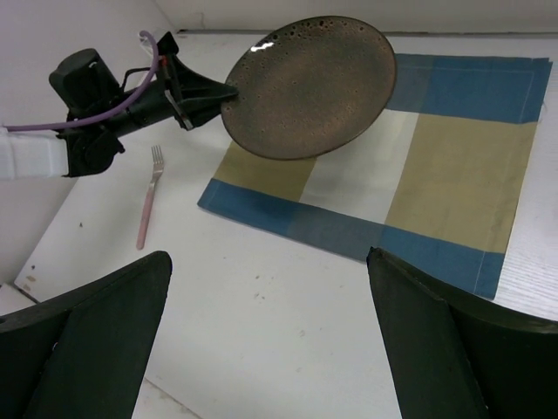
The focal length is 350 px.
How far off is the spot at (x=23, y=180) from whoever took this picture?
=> That's 0.708 metres.
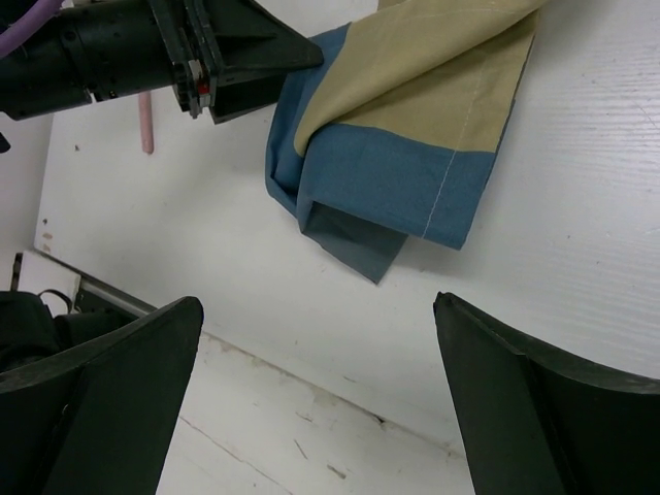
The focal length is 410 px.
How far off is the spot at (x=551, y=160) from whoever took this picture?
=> That's 0.248 metres.
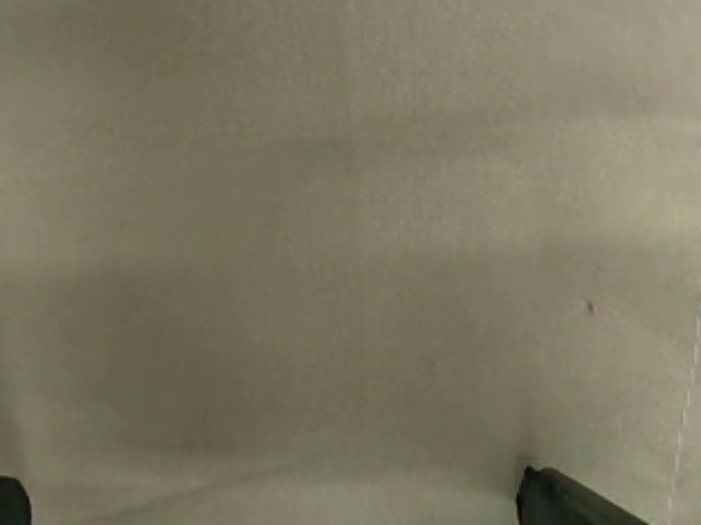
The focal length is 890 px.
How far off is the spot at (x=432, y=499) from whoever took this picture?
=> That's 0.152 metres.
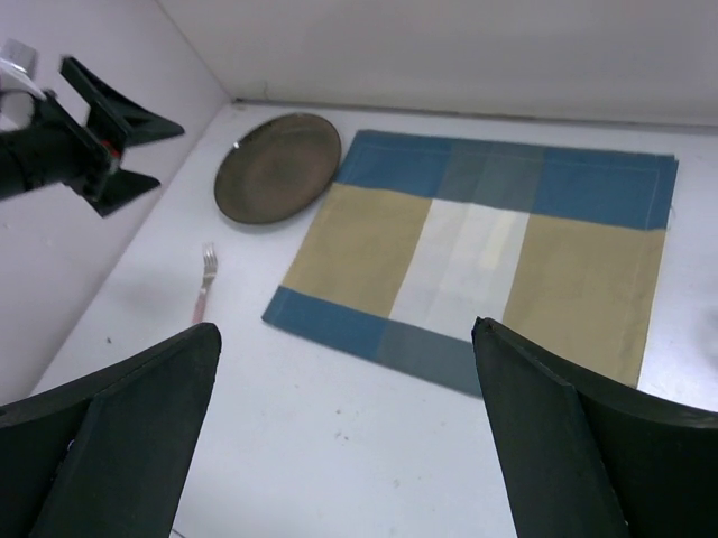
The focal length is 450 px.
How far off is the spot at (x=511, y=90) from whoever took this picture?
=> That's 0.651 metres.
